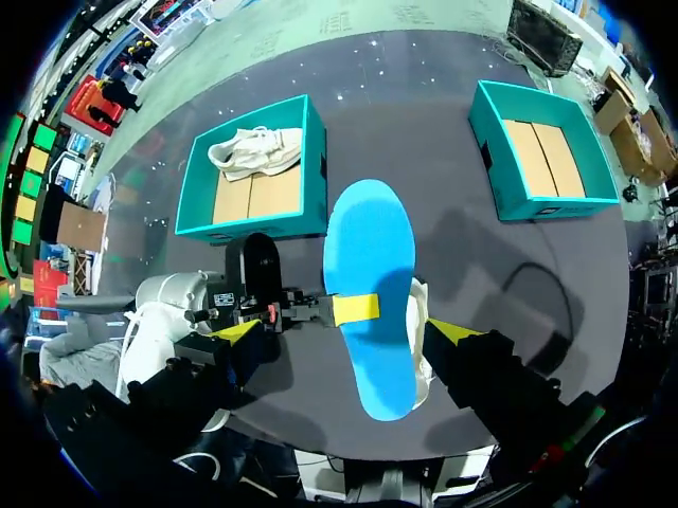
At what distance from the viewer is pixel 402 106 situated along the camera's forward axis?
516mm

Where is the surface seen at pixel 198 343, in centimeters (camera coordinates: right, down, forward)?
(-5.5, 3.8, 6.5)

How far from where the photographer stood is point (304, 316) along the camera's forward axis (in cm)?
18.3

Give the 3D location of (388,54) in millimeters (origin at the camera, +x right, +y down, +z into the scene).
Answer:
(154, -656, 563)

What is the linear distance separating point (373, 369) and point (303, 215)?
0.899 feet

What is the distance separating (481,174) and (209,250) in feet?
2.51

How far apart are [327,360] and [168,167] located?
1011 millimetres

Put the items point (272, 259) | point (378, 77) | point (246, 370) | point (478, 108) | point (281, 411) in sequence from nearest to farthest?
point (246, 370), point (272, 259), point (478, 108), point (281, 411), point (378, 77)

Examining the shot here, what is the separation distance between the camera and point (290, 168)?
0.55 m

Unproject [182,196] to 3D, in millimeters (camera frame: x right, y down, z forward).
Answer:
(-424, -124, 472)

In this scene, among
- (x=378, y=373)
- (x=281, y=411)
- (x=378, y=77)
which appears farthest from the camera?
(x=378, y=77)

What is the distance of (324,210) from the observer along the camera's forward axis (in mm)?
494

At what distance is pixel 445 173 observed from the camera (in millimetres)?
463

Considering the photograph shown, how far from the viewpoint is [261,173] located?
57.5cm

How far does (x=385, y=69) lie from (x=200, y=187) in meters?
0.68

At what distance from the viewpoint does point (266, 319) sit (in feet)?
0.60

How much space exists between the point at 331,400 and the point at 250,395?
0.790 feet

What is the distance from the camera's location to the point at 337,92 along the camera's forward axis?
574mm

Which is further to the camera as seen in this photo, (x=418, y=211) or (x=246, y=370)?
(x=418, y=211)

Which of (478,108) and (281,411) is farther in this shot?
(281,411)

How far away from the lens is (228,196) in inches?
23.34

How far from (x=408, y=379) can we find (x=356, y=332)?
2.90 inches
